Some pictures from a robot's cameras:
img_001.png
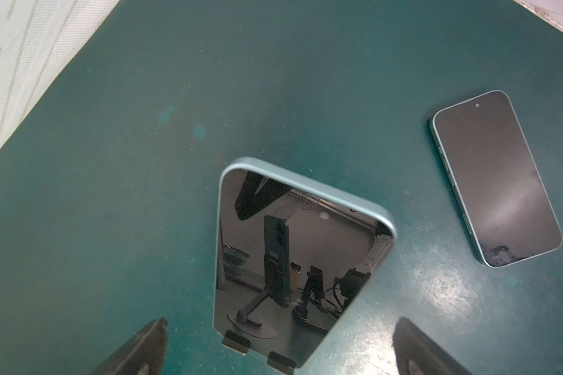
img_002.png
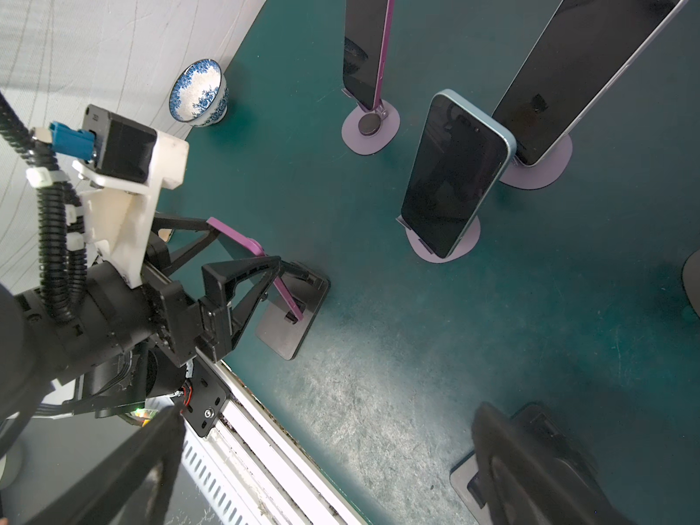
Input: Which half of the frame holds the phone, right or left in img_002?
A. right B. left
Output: A
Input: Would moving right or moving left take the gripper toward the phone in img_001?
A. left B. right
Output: B
